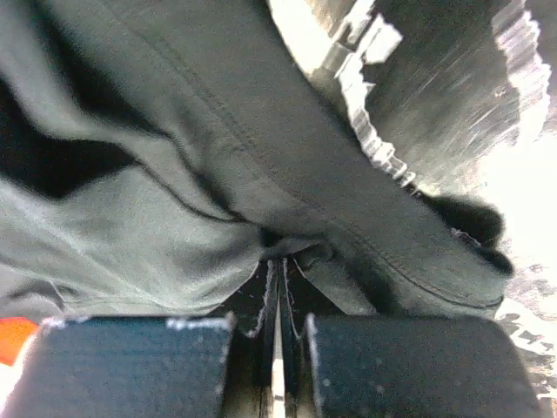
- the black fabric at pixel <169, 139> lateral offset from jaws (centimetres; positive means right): -3
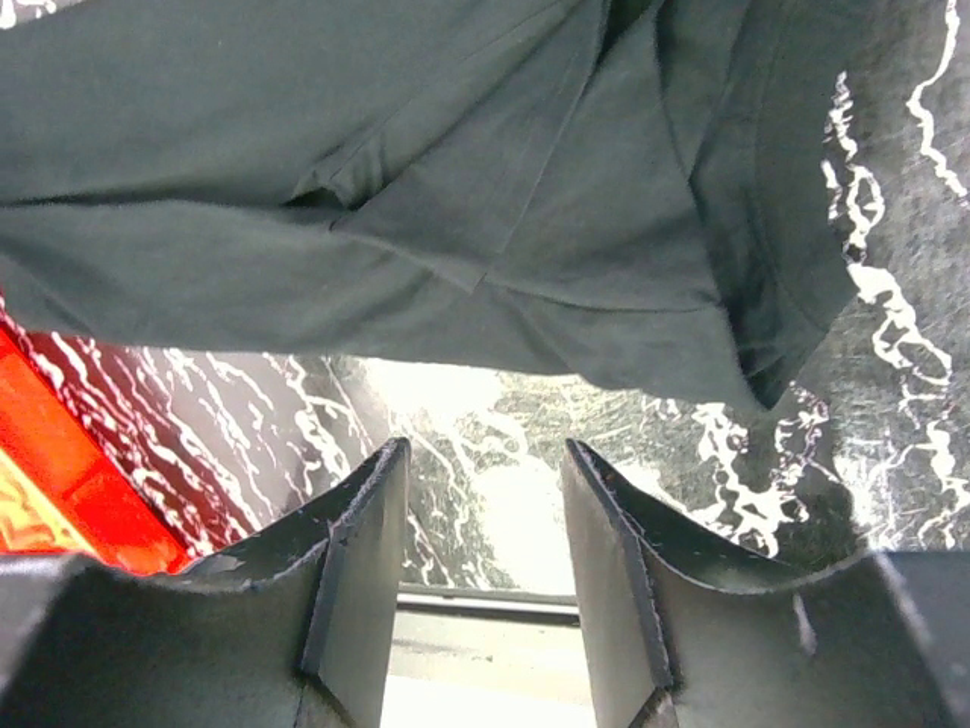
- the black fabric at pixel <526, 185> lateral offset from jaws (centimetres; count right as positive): 2
